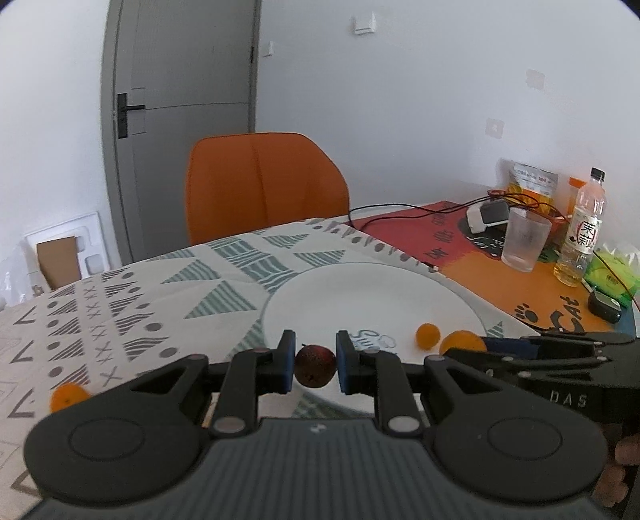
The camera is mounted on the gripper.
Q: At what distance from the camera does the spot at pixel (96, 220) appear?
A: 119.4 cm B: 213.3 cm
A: A: 119.4 cm
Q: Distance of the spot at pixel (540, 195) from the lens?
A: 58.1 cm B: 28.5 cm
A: A: 58.1 cm
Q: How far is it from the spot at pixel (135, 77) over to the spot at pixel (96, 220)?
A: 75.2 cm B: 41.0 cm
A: A: 75.2 cm
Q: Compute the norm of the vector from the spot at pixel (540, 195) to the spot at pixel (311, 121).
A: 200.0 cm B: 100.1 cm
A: B: 100.1 cm
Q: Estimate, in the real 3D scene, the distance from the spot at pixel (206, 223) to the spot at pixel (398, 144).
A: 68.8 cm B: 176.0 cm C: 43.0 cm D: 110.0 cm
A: A: 68.8 cm
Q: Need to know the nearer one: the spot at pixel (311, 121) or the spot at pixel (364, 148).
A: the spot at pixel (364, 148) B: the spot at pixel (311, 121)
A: A: the spot at pixel (364, 148)
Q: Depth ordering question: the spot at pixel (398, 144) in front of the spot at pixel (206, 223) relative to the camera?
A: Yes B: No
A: B: No
